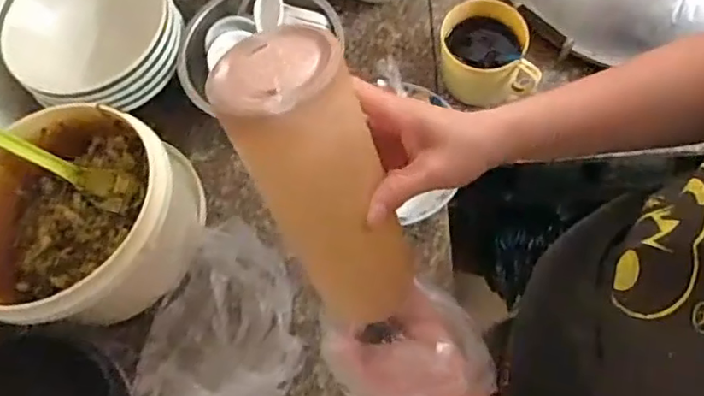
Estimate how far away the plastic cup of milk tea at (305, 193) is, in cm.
37.5
